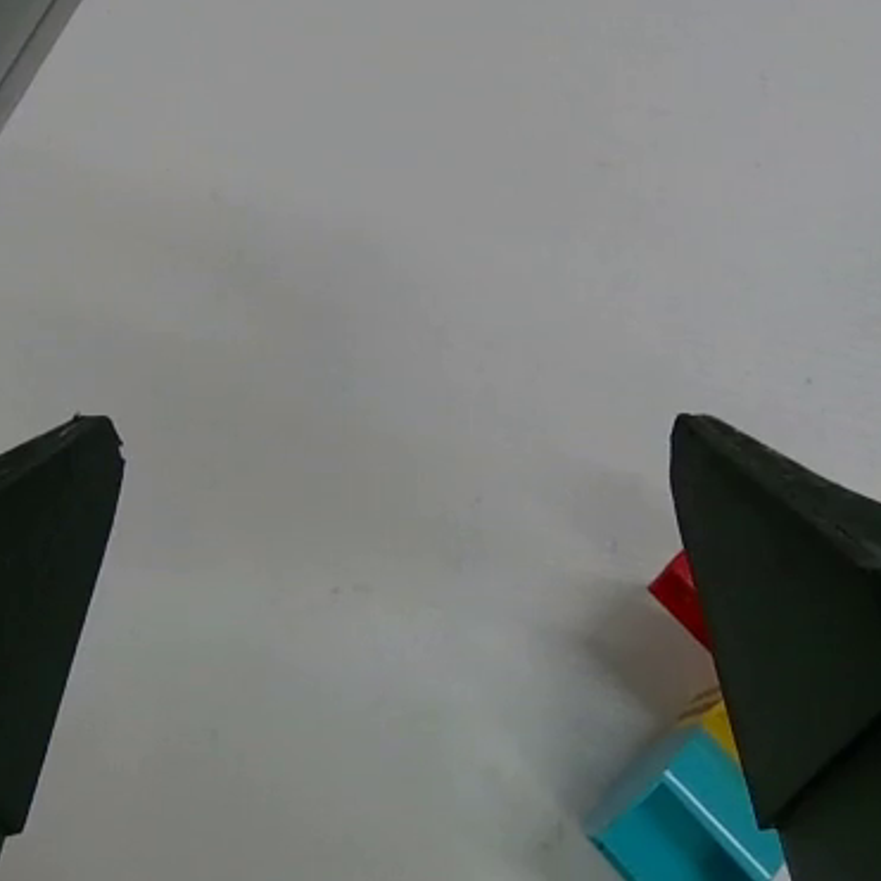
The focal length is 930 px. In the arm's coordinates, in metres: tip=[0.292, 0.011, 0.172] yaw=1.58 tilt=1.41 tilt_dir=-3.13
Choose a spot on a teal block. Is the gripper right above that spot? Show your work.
Teal block: pixel (680, 829)
Spot straight below the gripper: (421, 642)
Offset right in the picture ≈ 0.064 m
Offset up in the picture ≈ -0.054 m
Picture right, in the arm's axes = (cos(yaw), sin(yaw)) = (cos(1.58), sin(1.58)) = (-0.009, 1.000)
Picture up, in the arm's axes = (-sin(yaw), cos(yaw)) = (-1.000, -0.009)
Move = offset right × picture right + offset up × picture up = 0.064 × (-0.009, 1.000) + (-0.054) × (-1.000, -0.009) = (0.053, 0.064) m
New position = tip + move = (0.292, 0.011) + (0.053, 0.064) = (0.345, 0.075) m
Distance to move = √(0.053² + 0.064²) = 0.083 m
Lined up (within 0.02 m)? 0.083 ≥ 0.02, so no
